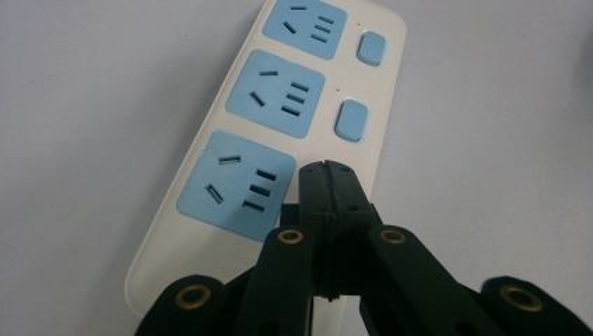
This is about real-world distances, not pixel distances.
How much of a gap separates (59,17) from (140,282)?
0.144 metres

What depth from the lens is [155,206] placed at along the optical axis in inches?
5.12

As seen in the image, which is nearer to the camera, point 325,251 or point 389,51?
point 325,251

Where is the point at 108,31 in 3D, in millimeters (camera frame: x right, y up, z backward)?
(-96, 70, -154)

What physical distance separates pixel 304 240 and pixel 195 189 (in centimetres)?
5.3

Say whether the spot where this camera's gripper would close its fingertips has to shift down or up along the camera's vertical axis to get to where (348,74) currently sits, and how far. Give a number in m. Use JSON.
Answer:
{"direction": "up", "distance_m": 0.049}

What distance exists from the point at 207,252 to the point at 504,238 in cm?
14.9

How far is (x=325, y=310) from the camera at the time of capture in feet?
0.274

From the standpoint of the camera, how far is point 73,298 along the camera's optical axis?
0.113 meters

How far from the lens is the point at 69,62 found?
0.475 feet

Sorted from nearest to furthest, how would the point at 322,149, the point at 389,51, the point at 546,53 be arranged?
the point at 322,149
the point at 389,51
the point at 546,53

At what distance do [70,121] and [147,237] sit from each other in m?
0.077

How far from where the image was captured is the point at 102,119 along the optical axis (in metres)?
0.138

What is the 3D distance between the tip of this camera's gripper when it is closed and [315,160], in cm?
1.2

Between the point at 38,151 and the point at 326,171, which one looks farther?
the point at 38,151

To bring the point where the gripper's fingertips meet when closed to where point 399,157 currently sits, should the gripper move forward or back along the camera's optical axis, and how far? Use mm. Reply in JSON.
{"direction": "forward", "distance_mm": 47}

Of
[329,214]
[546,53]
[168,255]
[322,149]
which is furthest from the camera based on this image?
[546,53]

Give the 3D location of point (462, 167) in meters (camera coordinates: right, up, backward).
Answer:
(0.091, 0.001, -0.166)

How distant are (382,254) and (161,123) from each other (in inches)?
4.70

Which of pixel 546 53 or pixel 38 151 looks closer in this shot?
pixel 38 151

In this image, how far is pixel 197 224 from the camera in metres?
0.103

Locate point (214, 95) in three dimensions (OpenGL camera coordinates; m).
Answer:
(-0.041, 0.036, -0.153)

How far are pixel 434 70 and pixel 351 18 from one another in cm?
7.1

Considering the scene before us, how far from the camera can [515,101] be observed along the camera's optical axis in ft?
0.626

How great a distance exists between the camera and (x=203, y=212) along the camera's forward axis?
0.104 meters

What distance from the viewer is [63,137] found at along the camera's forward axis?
0.132m

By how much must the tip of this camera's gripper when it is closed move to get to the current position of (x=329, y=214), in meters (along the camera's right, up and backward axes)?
(-0.001, -0.004, 0.037)
